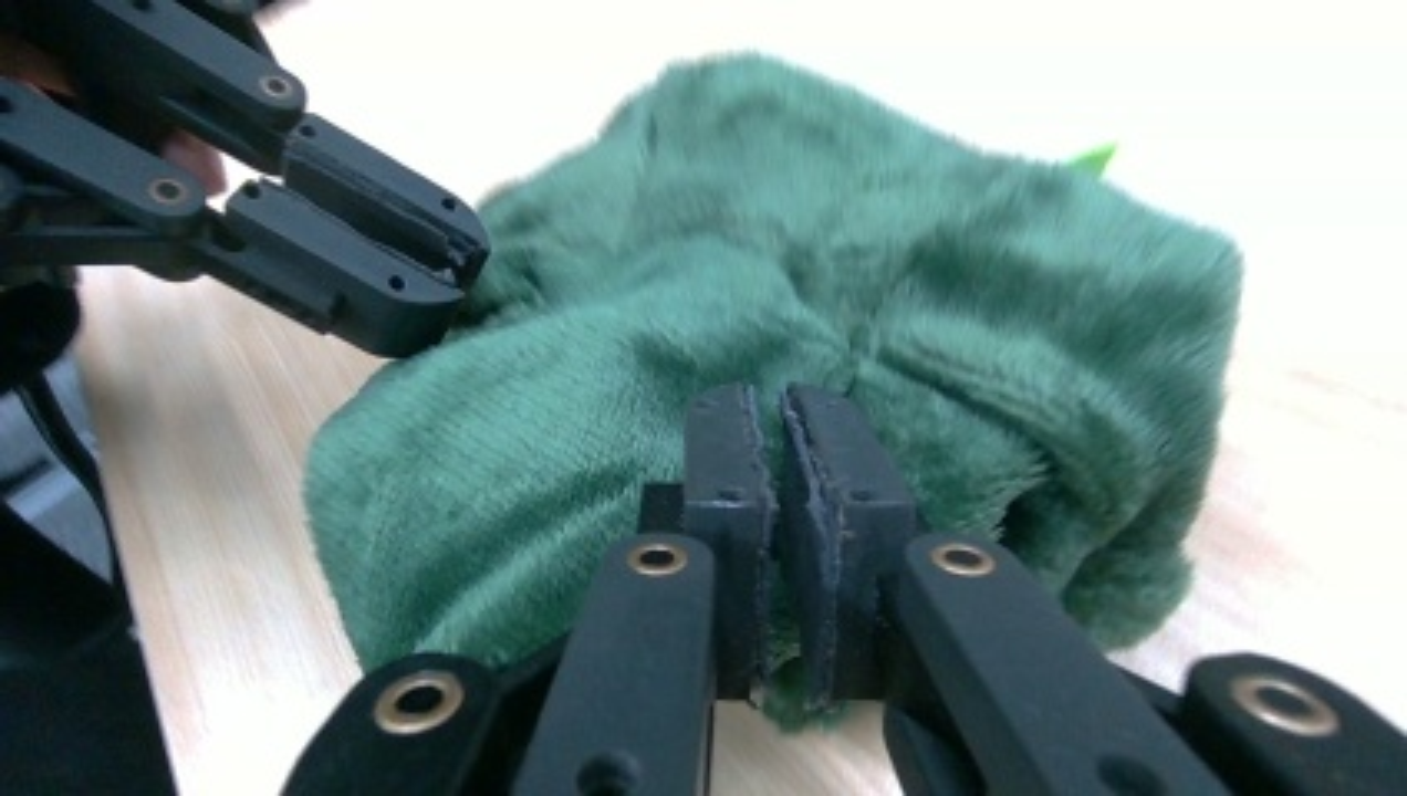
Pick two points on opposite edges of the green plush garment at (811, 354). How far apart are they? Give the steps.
Real span ≈ 14.1 cm
Opposite edges: (386, 366), (1228, 343)
Apparent span = √((1228 - 386)² + (366 - 343)²) = 842 px
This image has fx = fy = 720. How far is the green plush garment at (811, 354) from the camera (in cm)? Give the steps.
Distance from the camera = focal length · real span / apparent span = 720 · 14.1 / 842 = 12.1 cm
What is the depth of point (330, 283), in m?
0.127
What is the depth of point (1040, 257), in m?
0.111
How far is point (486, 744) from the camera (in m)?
0.051
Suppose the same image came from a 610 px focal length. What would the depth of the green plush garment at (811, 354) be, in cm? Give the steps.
Distance from the camera = focal length · real span / apparent span = 610 · 14.1 / 842 = 10.2 cm
